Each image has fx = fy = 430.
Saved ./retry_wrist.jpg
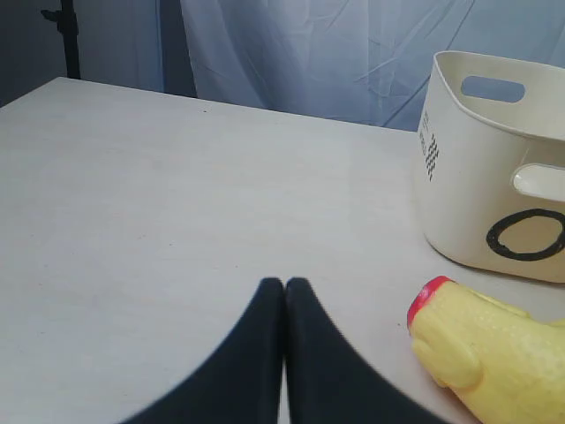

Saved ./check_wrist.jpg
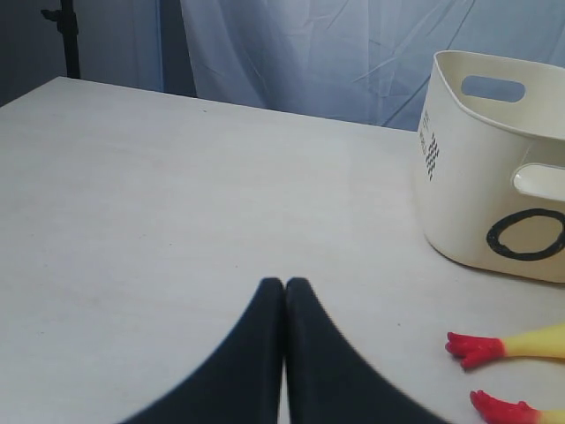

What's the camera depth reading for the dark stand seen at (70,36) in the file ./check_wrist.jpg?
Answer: Approximately 78.3 centimetres
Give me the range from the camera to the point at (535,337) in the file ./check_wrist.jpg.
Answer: Approximately 33.7 centimetres
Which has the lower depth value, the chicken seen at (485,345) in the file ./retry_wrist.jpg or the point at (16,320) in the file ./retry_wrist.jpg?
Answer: The chicken seen at (485,345) in the file ./retry_wrist.jpg
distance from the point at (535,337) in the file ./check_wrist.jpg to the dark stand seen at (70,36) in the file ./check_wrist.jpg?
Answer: Approximately 82.3 centimetres
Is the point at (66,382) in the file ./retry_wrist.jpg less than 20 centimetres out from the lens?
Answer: No
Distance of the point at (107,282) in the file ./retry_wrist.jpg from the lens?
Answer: Approximately 36.2 centimetres
